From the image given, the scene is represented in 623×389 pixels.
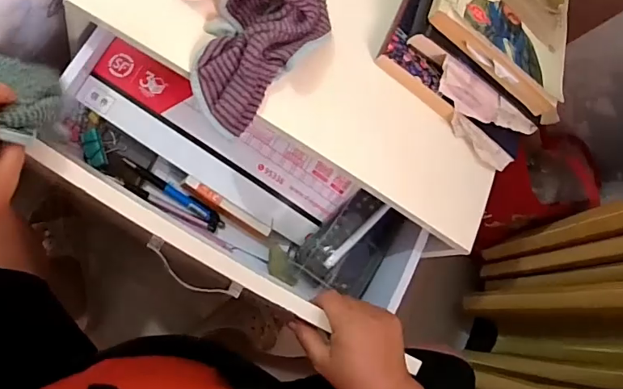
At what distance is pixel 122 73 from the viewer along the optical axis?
0.483m

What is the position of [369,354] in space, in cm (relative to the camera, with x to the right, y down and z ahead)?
(5.5, 13.5, 40.8)

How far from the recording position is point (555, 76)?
481mm

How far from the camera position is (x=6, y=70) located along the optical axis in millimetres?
337

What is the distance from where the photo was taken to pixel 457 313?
42.61 inches

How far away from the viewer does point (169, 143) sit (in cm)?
49.8

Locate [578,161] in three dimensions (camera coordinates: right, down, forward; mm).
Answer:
(504, -39, 828)

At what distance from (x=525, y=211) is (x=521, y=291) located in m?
0.201

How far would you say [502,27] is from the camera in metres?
0.465

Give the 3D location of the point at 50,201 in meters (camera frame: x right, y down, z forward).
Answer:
(-0.443, 0.021, 0.767)

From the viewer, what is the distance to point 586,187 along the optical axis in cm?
80.4

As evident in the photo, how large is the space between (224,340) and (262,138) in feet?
1.369

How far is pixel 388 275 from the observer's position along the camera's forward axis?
567 millimetres

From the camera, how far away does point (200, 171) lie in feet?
1.670
